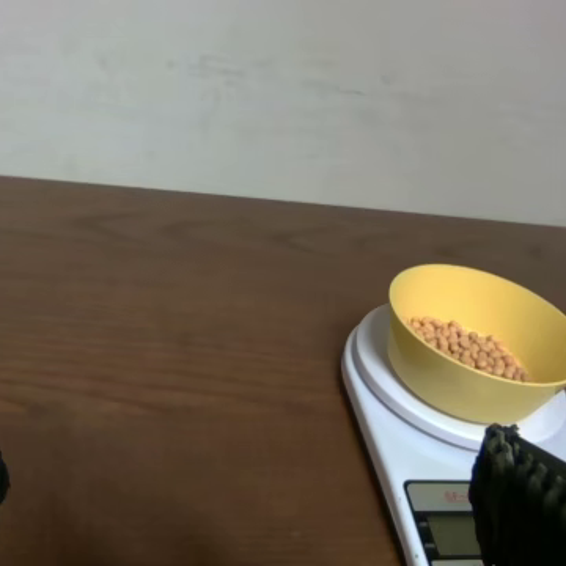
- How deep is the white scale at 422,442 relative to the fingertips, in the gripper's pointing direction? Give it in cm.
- 15.5 centimetres.
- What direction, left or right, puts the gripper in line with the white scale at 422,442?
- Right.
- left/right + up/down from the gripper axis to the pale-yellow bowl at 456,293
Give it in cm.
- Right by 15.2 centimetres / down by 9.4 centimetres.
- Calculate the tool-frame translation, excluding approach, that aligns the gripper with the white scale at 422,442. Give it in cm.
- Right by 10.4 centimetres / down by 14.1 centimetres.
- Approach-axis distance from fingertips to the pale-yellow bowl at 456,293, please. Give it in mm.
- 255 millimetres.
